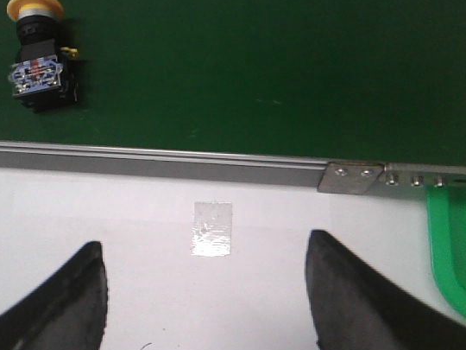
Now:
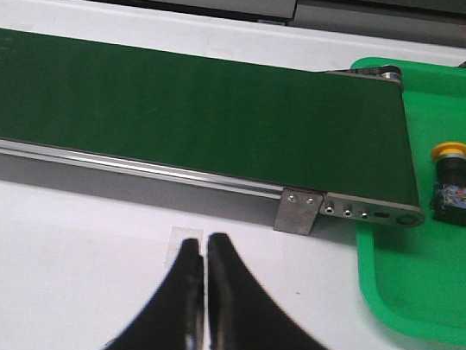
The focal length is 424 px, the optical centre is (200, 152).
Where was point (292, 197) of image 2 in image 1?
[342, 171]
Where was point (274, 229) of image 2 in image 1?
[318, 191]
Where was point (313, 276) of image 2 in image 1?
[370, 246]
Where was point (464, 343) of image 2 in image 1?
out of view
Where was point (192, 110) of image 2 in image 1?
[196, 59]
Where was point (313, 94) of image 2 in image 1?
[363, 6]
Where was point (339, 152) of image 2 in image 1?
[404, 97]
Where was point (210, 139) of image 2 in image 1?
[226, 102]
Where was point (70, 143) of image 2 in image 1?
[49, 135]
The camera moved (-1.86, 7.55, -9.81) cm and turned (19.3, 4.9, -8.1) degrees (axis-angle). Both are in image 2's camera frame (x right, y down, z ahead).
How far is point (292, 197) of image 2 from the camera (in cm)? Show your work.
In image 1: (342, 171)
Lens distortion: small
Without the rotation = (342, 171) rotated by (-19.3, -4.9, 8.1) degrees = (298, 339)
Shift in y = 339 − 197 = 142 px
Pixels from centre = 339 − 152 = 187 px
Depth = (focal length × move down − pixels from centre × move ahead) ÷ shift = (424 × 7.55 − 187 × (-9.81)) ÷ 142 = (3201.2 − (-1834.47)) ÷ 142 = 5035.67 ÷ 142 = 35.5 cm
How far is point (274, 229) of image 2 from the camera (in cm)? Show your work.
In image 1: (318, 191)
Lens distortion: small
Without the rotation = (318, 191) rotated by (-19.3, -4.9, 8.1) degrees = (271, 359)
Shift in y = 359 − 229 = 130 px
Pixels from centre = 359 − 152 = 207 px
Depth = (focal length × move down − pixels from centre × move ahead) ÷ shift = (424 × 7.55 − 207 × (-9.81)) ÷ 130 = (3201.2 − (-2030.67)) ÷ 130 = 5231.87 ÷ 130 = 40.2 cm
